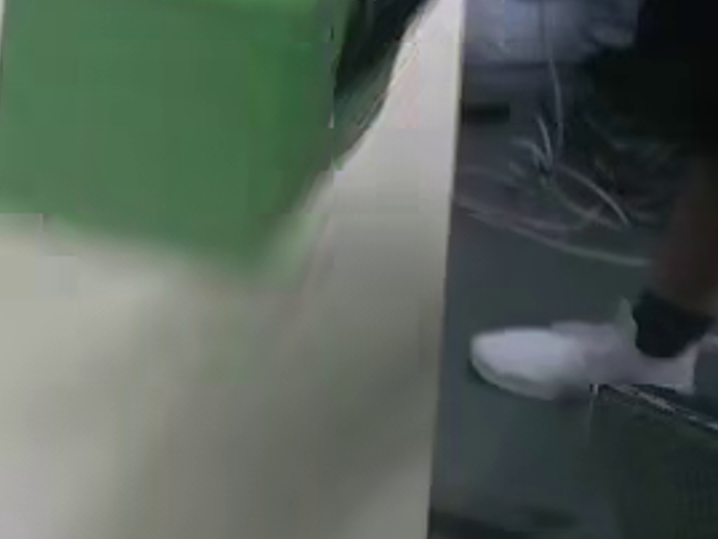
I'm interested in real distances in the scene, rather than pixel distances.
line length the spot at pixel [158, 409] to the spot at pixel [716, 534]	0.229 meters.
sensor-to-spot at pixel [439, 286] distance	0.367 meters.
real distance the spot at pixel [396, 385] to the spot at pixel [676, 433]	0.236 meters.
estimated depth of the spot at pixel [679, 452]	0.090 meters.
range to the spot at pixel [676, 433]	0.091 meters.
